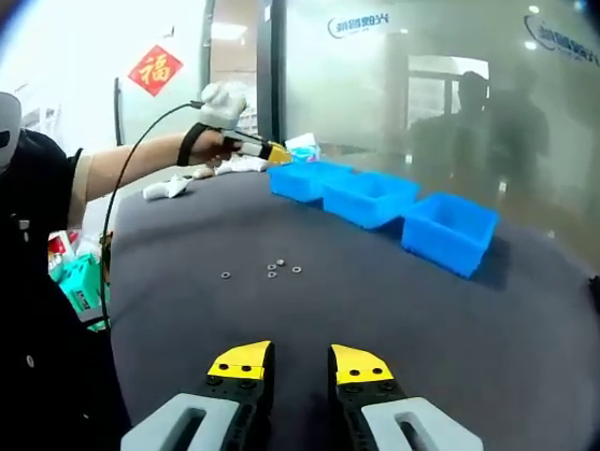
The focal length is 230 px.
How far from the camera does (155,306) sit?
186 millimetres

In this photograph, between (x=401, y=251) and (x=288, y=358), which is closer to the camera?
(x=288, y=358)

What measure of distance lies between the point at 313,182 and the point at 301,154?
0.363m

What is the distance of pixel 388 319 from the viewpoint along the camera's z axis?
0.176 meters

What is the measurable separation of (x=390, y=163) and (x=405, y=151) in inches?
2.46

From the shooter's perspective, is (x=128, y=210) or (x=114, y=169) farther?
(x=128, y=210)

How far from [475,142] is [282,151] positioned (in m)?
0.463

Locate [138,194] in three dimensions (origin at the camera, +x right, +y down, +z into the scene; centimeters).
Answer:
(-51.0, -10.5, 58.1)

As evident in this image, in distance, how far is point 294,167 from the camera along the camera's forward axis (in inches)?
20.81

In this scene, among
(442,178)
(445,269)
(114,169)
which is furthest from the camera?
(442,178)

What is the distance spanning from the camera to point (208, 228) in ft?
1.132

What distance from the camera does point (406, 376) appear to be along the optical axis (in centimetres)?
12.2

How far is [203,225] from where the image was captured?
358 millimetres

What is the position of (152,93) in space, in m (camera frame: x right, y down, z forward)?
(-1.101, -1.008, 1.219)

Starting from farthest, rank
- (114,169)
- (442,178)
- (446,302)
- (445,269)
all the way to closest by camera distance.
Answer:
(442,178), (114,169), (445,269), (446,302)

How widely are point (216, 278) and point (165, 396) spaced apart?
0.143m

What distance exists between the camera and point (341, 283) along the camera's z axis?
22.4cm

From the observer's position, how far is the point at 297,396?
11.7 cm

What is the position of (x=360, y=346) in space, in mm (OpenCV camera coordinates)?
(47, 93, 153)

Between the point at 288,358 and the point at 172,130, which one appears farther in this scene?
the point at 172,130

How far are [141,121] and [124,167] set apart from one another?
152.5 cm

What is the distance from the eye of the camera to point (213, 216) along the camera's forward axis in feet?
1.276

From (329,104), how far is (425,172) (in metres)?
0.402
